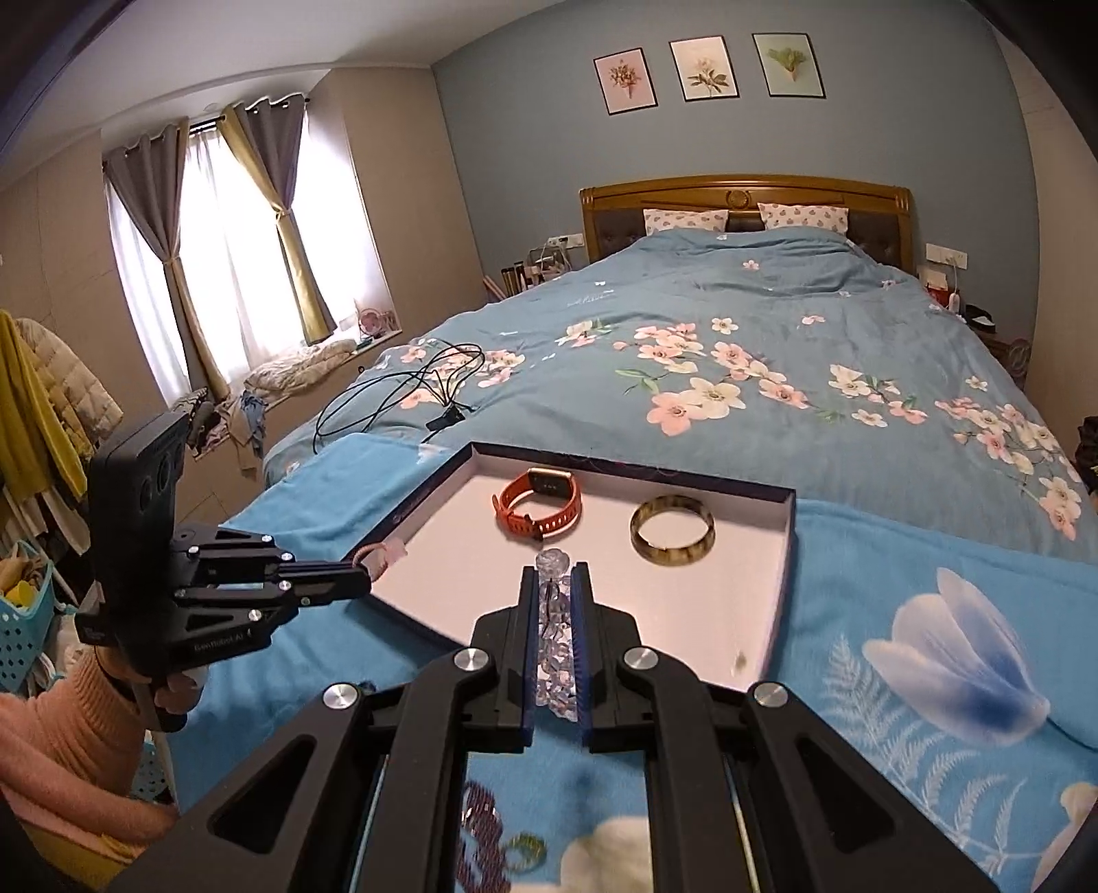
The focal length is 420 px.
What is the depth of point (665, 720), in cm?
6.2
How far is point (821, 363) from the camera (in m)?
0.678
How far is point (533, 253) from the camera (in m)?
2.458
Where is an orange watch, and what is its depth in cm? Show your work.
Location: (547, 481)
Opposite edges: (506, 528), (575, 478)
Size in pixels = sqrt((575 - 506)^2 + (528 - 478)^2) = 85 px
True size: about 6.7 cm
Depth = focal length * true size / size in pixels = 420 * 6.7 / 85 = 33.1 cm
